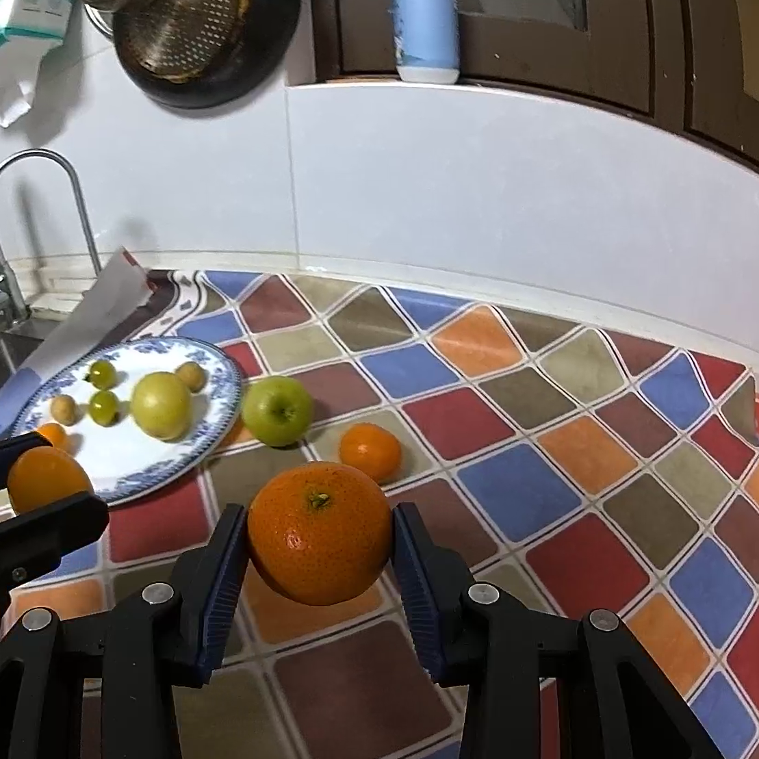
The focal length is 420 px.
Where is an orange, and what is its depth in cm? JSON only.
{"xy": [319, 523], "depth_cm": 10.3}
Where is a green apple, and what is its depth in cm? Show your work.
Position in the image: (277, 408)
Edge pixels: (241, 411), (313, 411)
Size in the image = 313 − 241 = 72 px
Actual size ≈ 4.9 cm
Depth = focal length × actual size ÷ size in the image = 420 × 4.9 ÷ 72 = 28.6 cm
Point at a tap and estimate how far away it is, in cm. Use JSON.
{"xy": [11, 306], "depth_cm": 55.5}
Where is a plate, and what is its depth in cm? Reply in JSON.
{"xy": [129, 465], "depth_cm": 28.8}
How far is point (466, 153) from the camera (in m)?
0.318
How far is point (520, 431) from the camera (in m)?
0.301
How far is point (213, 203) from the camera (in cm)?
44.0
